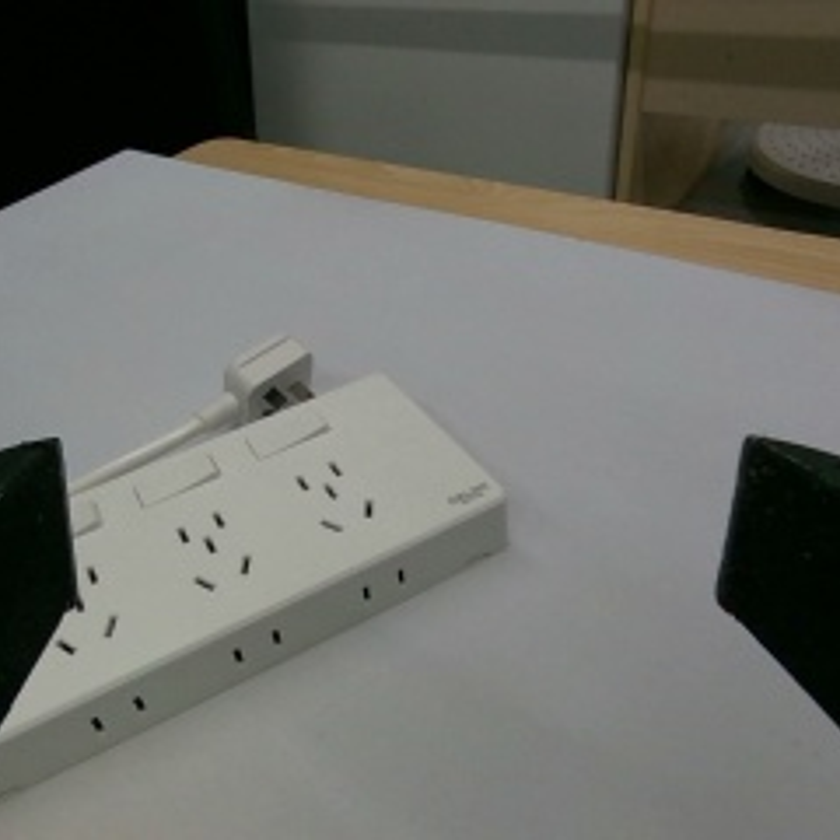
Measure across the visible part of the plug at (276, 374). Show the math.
True span: about 3.5 cm
Edges: (231, 392), (309, 361)
Span in pixels = sqrt((309 - 231)^2 + (392 - 361)^2) = 84 px
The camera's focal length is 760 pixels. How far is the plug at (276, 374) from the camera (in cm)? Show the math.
Distance from the camera = focal length * true span / span in pixels = 760 * 3.5 / 84 = 31.7 cm
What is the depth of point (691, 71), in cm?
127.6
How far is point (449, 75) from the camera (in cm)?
146.9
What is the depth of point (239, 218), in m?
0.507
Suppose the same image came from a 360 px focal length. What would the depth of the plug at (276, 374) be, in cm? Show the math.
Distance from the camera = focal length * true span / span in pixels = 360 * 3.5 / 84 = 15.0 cm
